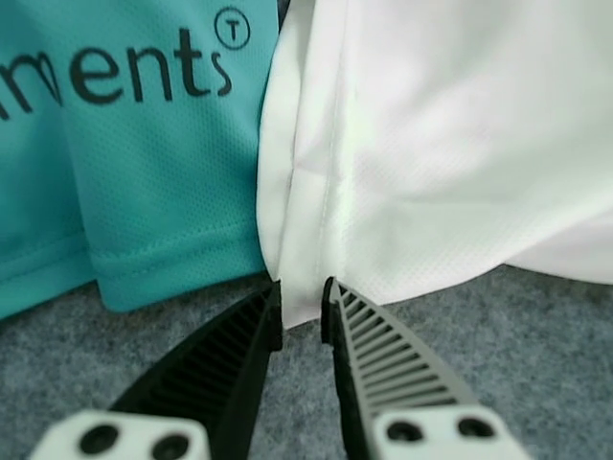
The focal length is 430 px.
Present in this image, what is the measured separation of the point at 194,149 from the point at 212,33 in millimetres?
32

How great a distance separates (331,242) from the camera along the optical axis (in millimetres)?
141

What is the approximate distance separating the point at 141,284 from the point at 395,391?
0.248 ft

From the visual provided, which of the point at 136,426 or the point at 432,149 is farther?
the point at 432,149

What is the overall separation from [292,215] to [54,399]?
0.094 metres

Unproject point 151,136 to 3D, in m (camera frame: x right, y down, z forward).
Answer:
(-0.039, -0.024, 0.116)

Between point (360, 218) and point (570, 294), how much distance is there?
0.073 m

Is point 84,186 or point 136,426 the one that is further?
point 84,186

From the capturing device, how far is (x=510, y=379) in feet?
0.452

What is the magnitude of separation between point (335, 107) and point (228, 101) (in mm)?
38

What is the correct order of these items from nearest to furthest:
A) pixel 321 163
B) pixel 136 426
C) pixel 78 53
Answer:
pixel 136 426, pixel 78 53, pixel 321 163

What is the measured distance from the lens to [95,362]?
0.138m

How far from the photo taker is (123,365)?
5.47 inches

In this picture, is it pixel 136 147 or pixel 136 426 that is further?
pixel 136 147

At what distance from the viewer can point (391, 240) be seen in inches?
5.70

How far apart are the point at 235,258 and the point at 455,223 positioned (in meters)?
0.074

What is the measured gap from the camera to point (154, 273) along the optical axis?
0.125 metres

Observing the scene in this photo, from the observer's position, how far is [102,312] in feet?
0.459

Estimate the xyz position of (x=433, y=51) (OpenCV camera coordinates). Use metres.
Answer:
(0.047, -0.060, 0.151)

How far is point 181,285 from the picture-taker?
0.424 ft

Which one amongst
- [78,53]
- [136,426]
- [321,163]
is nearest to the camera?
[136,426]

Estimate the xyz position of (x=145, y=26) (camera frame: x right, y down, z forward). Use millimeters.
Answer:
(-38, -50, 109)

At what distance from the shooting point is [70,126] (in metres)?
0.109
